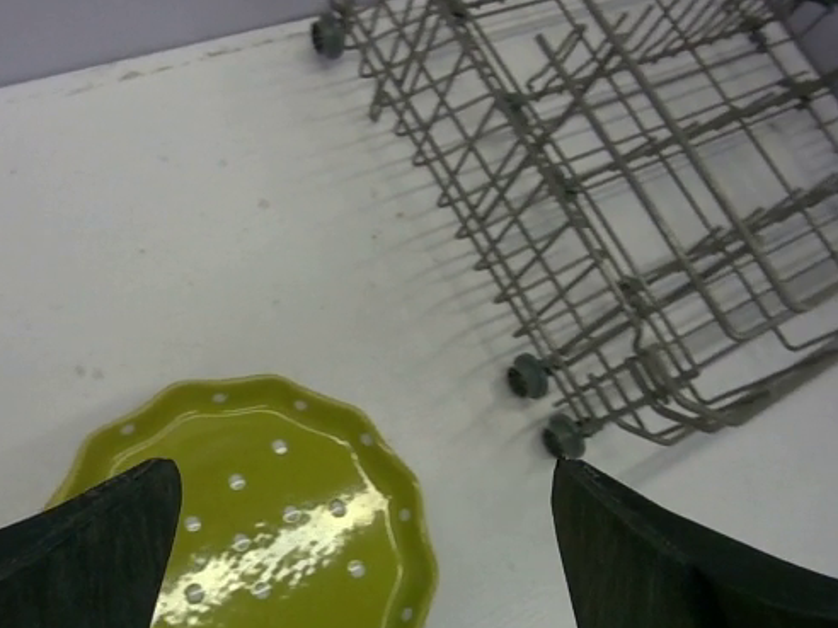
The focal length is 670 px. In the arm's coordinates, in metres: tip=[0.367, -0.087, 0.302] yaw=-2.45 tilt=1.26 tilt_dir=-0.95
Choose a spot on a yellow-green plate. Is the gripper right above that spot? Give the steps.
Yellow-green plate: at (300, 586)
Where the gripper would land: (292, 573)
Gap right in the picture ≈ 0.003 m
Gap up in the picture ≈ -0.007 m
Picture right, in the arm's axes = (cos(yaw), sin(yaw)) = (cos(-2.45), sin(-2.45)) = (-0.770, -0.638)
Picture up, in the arm's axes = (-sin(yaw), cos(yaw)) = (0.638, -0.770)
Move = gap right × picture right + gap up × picture up = 0.003 × (-0.770, -0.638) + (-0.007) × (0.638, -0.770) = (-0.007, 0.003) m
Target = tip + move = (0.367, -0.087) + (-0.007, 0.003) = (0.360, -0.084) m
Length of the move = √((-0.007)² + 0.003²) = 0.008 m
Lined up (within 0.02 m)? 0.008 < 0.02, so yes
